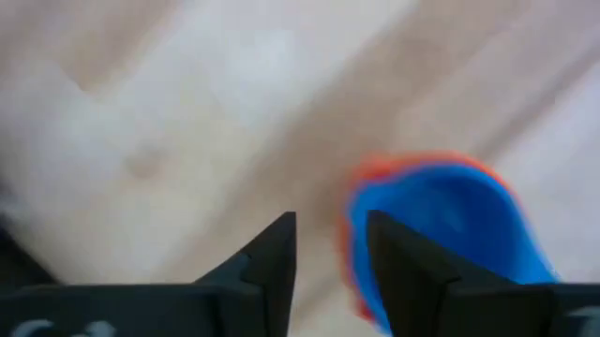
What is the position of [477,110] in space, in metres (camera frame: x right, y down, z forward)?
(0.111, -0.039, 0.191)

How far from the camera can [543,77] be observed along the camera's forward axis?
18.8cm

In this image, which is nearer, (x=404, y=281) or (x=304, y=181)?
(x=404, y=281)

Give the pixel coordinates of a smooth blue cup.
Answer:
[445,229]

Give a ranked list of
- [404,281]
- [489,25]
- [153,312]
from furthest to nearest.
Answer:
[489,25] > [404,281] > [153,312]

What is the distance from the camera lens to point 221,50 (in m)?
0.186

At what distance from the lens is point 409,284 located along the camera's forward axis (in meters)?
0.072

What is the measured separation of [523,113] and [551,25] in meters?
0.054

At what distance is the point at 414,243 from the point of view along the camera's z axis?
7.7 centimetres

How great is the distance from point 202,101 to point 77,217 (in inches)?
4.54

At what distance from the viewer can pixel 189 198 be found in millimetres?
199

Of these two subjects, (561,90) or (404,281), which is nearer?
(404,281)

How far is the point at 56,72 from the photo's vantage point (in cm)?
18.7

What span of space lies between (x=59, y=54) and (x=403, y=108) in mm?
216

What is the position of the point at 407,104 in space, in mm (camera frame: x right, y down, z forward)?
(66, -42, 191)

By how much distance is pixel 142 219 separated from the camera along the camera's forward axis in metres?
0.201

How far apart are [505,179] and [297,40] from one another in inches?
6.37

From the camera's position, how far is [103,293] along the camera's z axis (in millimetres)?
35
